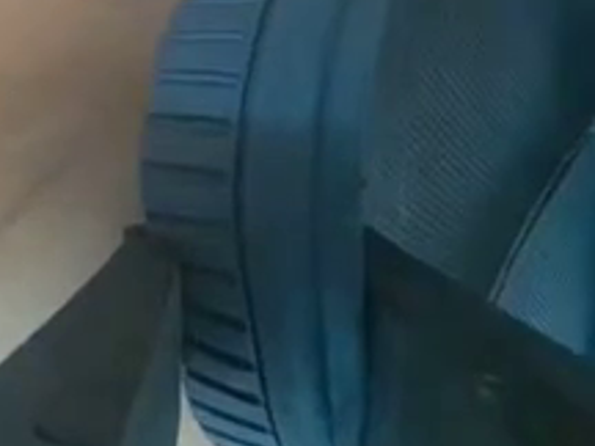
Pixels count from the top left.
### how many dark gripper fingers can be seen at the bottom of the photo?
two fingers

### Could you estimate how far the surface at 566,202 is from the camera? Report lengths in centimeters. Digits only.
22.7

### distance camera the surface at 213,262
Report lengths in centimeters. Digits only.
10.0

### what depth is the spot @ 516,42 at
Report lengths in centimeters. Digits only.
19.7

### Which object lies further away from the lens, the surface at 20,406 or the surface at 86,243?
surface at 86,243

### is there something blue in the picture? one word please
yes

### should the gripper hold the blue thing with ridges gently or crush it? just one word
gently

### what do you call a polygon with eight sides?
an octagon

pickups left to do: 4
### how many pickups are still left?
4 pickups

